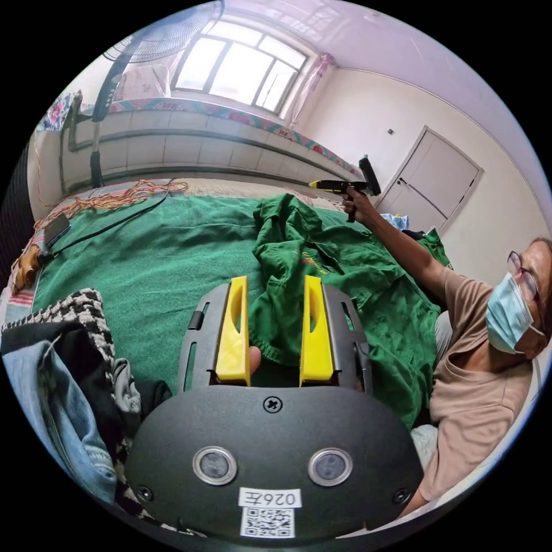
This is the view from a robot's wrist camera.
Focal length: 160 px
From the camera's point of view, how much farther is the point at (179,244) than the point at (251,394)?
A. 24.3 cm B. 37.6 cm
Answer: A
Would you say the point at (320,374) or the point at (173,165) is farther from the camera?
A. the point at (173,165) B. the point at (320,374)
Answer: A
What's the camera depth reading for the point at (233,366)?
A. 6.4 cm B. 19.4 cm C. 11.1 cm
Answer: A
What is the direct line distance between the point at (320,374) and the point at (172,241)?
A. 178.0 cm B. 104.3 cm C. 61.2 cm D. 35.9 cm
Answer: D
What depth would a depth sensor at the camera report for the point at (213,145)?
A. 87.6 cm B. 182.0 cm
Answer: A
